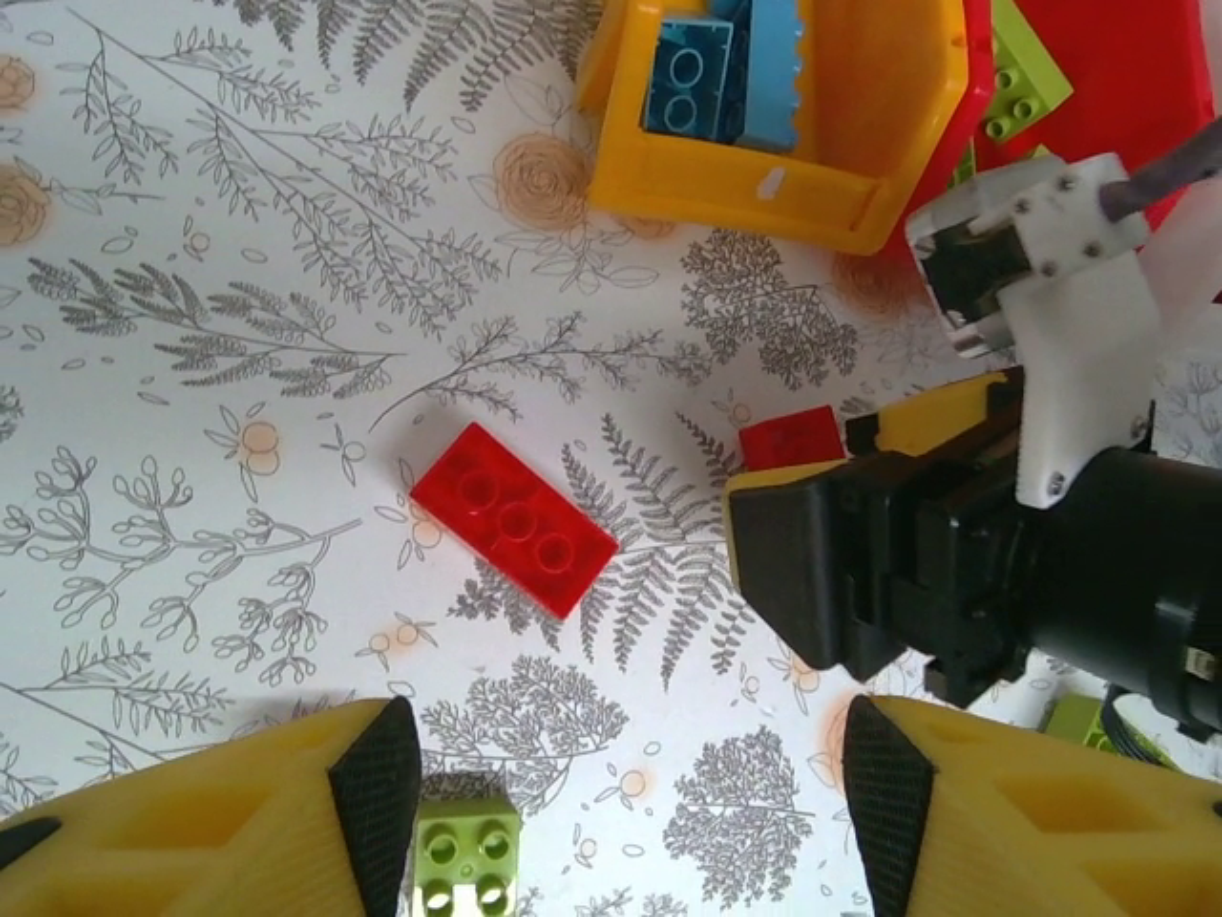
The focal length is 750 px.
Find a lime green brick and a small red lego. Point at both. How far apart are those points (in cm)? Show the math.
Lime green brick: pixel (1033, 85), depth ≈ 32.5 cm
Small red lego: pixel (510, 516), depth ≈ 23.9 cm
Offset across the image ≈ 28.5 cm
Depth offset = 32.5 − 23.9 = 8.6 cm
Total distance = √(offset across the image² + depth offset²) = √(28.5² + 8.6²) = 29.8 cm
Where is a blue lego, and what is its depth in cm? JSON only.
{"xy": [684, 100], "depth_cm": 28.1}
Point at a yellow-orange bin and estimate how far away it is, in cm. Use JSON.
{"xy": [881, 85], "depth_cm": 28.2}
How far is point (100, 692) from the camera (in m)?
0.22
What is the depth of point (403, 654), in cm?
24.5
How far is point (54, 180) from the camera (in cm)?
23.1
